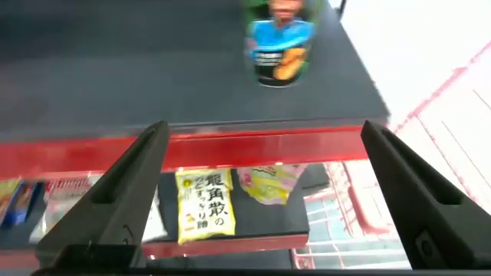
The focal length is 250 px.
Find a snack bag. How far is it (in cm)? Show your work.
Pixel: (205, 218)
Edge pixels: (179, 207), (231, 203)
Apparent size = √((231 − 179)² + (207 − 203)²) = 52 px
Real size ≈ 12.9 cm
Distance from the camera = focal length × real size / apparent size = 250 × 12.9 / 52 = 62.0 cm
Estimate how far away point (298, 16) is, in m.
0.224
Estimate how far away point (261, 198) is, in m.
0.604
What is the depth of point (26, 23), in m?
0.340
